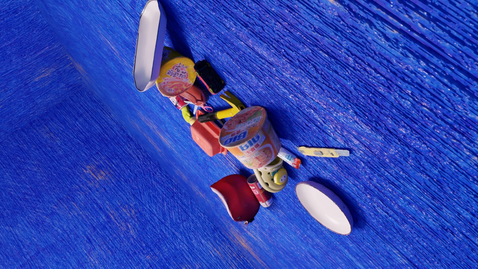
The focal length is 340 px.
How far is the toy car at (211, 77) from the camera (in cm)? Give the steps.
Edges: (197, 61), (220, 90)
Actual span ~ 10.7 cm
Apparent span = sqrt((220 - 197)**2 + (90 - 61)**2) = 37 px
Distance from the camera = focal length * actual span / apparent span = 340 * 10.7 / 37 = 98.3 cm
